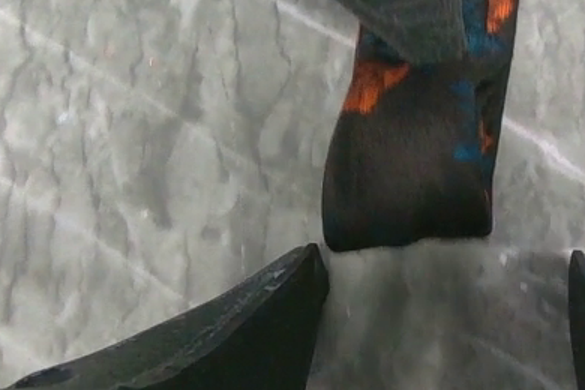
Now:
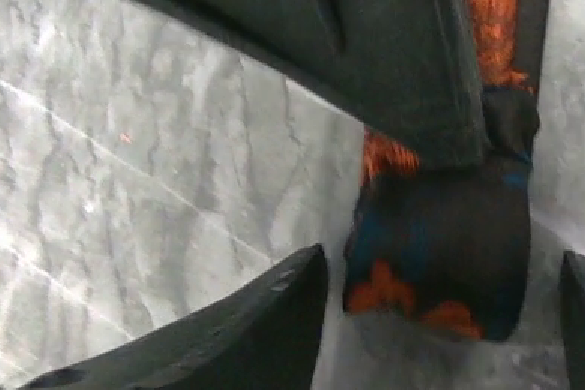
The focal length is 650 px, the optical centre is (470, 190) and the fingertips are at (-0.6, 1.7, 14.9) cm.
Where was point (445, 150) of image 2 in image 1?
[430, 49]
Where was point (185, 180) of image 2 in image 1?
[169, 93]
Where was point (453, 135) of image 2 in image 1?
[439, 33]
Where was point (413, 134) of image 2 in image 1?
[403, 31]
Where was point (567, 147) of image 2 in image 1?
[545, 71]
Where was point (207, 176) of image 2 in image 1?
[193, 89]
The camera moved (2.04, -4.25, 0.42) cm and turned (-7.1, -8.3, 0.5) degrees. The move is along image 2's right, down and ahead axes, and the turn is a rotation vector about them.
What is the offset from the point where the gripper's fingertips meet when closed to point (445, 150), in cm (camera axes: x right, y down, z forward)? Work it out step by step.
Same point in image 1: (430, 49)
Lens distortion: small
Without the rotation = (430, 49) rotated by (7.1, 8.3, -0.5) degrees = (523, -39)
Parallax in y = -39 - 150 = -189 px
Pixels from centre = -39 - 190 = -229 px
Depth = (focal length · move down - pixels from centre · move ahead) / parallax = (650 · (-4.25) - (-229) · 0.42) / (-189) = (-2762.5 - (-96.18)) / (-189) = -2666.32 / (-189) = 14.1 cm
Right of the camera = (x - centre x) · depth / focal length = (445 - 470) · 14.1 / 650 = -0.5 cm
Down from the camera = (y - centre y) · depth / focal length = (150 - 190) · 14.1 / 650 = -0.9 cm
From the fingertips = (right, down, depth) - fingertips = (-0.5, -0.9, 14.1) - (-0.6, 1.7, 14.9) = (0.1, -2.6, -0.8) cm
Between the fingers? no
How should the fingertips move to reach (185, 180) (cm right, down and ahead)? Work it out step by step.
Same point in image 1: (169, 93)
Lens distortion: small
Without the rotation = (169, 93) rotated by (7.1, 8.3, -0.5) degrees = (270, 18)
Parallax in y = 18 - 180 = -162 px
Pixels from centre = 18 - 190 = -172 px
Depth = (focal length · move down - pixels from centre · move ahead) / parallax = (650 · (-4.25) - (-172) · 0.42) / (-162) = (-2762.5 - (-72.24)) / (-162) = -2690.26 / (-162) = 16.6 cm
Right of the camera = (x - centre x) · depth / focal length = (185 - 470) · 16.6 / 650 = -7.3 cm
Down from the camera = (y - centre y) · depth / focal length = (180 - 190) · 16.6 / 650 = -0.3 cm
From the fingertips = (right, down, depth) - fingertips = (-7.3, -0.3, 16.6) - (-0.6, 1.7, 14.9) = (-6.7, -2.0, 1.7) cm
Between the fingers? no
